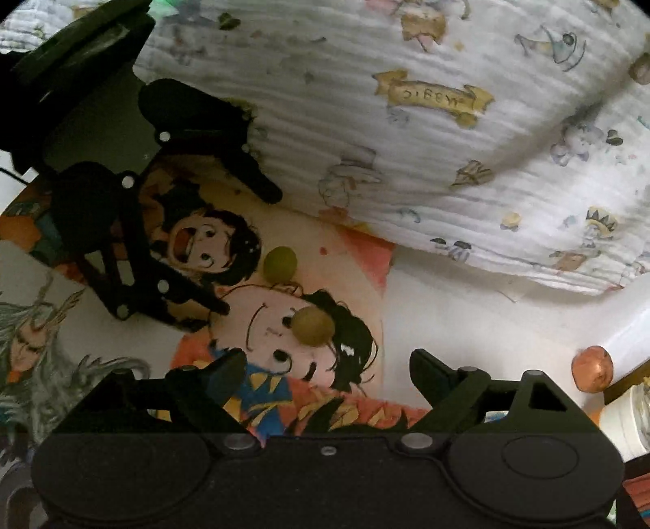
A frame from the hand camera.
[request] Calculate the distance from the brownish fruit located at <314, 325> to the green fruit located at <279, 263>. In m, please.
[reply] 0.058 m
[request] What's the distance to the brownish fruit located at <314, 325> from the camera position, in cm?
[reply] 22.0 cm
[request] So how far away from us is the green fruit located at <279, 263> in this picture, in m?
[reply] 0.240 m
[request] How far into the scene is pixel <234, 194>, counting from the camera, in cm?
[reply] 25.9 cm
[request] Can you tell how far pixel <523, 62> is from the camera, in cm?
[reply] 11.4 cm
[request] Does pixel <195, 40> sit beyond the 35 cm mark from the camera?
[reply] No
